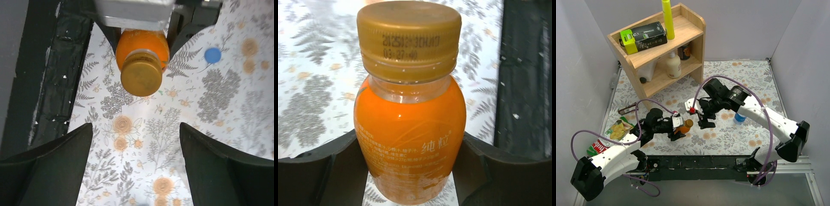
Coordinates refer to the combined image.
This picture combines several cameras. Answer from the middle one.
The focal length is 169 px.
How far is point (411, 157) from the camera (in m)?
0.07
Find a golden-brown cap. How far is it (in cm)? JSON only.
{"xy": [409, 38], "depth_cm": 5.1}
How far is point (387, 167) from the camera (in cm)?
8.3
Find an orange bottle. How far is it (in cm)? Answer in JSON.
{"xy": [410, 141], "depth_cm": 7.0}
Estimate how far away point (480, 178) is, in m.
0.08
